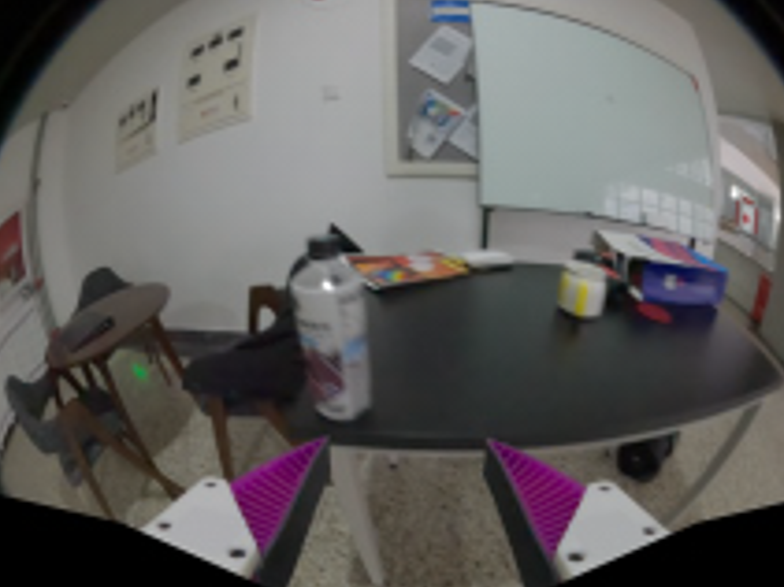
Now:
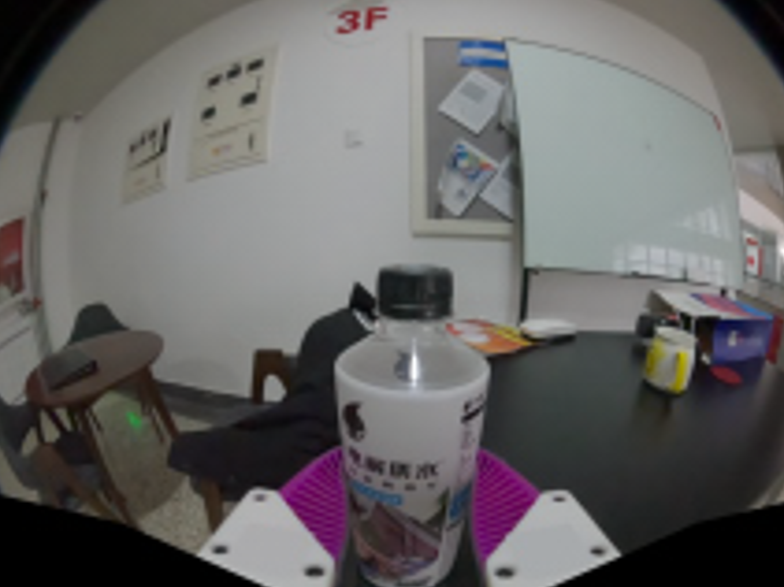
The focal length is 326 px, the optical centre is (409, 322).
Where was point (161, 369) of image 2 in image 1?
[168, 316]
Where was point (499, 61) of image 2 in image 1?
[469, 17]
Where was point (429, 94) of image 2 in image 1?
[400, 50]
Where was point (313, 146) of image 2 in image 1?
[294, 102]
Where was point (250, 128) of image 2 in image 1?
[235, 90]
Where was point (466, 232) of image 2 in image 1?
[435, 172]
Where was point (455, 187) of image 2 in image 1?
[425, 133]
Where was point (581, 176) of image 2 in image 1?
[537, 125]
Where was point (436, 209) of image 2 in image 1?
[408, 153]
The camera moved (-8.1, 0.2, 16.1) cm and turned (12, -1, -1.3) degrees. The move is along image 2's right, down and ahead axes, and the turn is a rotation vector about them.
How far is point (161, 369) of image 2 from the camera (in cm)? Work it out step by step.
Same point in image 1: (168, 316)
Lens distortion: too large to triangulate
Depth by eye ≈ 173.8 cm
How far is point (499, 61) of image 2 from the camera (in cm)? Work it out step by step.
Same point in image 1: (469, 17)
Lens distortion: too large to triangulate
Depth by eye ≈ 108.7 cm
